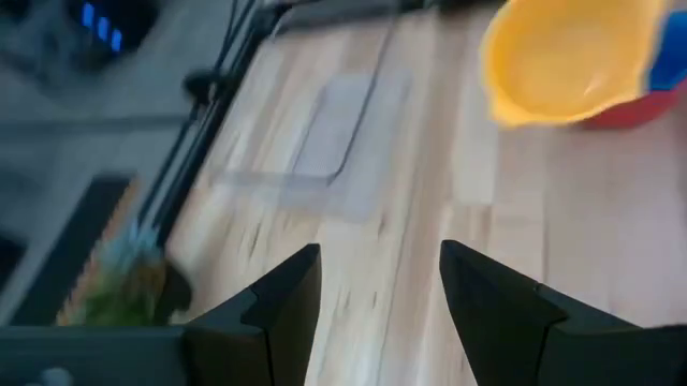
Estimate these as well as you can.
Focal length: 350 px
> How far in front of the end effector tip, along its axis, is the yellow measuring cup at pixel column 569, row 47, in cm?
11
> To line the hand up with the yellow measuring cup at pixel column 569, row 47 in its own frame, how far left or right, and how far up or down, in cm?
right: 11, up: 7
